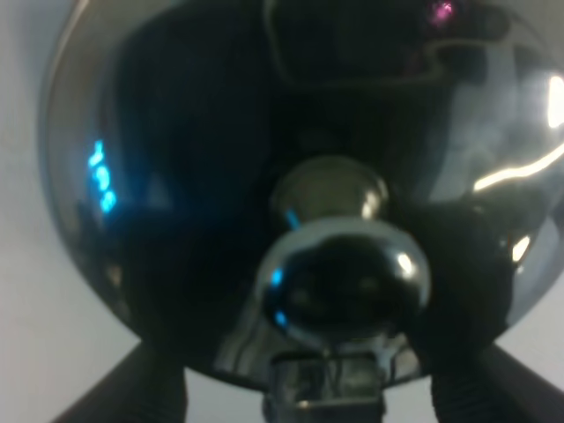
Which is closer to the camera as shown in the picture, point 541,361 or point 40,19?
point 40,19

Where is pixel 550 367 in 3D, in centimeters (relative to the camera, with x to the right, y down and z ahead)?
(10.2, 6.0, 20.8)

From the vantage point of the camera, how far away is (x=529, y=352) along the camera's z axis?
204 mm

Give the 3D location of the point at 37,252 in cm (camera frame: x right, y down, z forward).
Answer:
(-8.0, 1.3, 17.6)

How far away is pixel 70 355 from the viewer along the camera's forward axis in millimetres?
191

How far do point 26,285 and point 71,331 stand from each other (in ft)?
0.07

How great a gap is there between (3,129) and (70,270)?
0.05m

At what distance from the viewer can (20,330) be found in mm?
187

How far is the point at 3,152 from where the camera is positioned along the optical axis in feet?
0.54

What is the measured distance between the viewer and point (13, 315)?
185mm

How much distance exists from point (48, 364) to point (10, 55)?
10.6 centimetres

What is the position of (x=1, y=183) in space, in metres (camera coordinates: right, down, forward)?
(-0.087, -0.009, 0.167)

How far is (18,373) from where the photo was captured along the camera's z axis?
0.19 metres

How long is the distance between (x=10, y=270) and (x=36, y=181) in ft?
0.11

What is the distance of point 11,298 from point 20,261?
0.01m

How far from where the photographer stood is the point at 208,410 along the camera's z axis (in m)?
0.20

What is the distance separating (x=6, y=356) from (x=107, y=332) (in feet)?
0.12

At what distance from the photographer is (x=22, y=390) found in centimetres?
19.6

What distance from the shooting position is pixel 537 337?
7.96 inches
